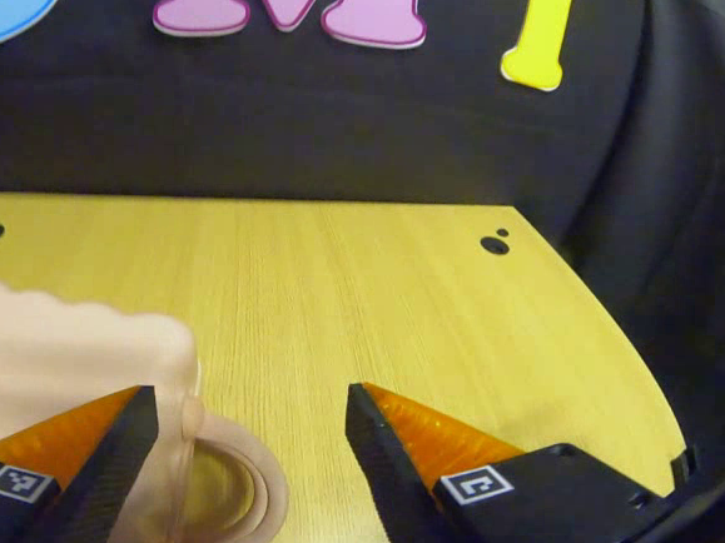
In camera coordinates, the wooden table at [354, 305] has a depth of 51.5 cm.
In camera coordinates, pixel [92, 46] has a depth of 31.2 cm.
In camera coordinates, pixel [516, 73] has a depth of 50.9 cm.
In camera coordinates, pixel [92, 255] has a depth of 46.1 cm.
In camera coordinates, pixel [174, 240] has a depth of 52.2 cm.
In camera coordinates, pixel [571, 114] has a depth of 60.8 cm.
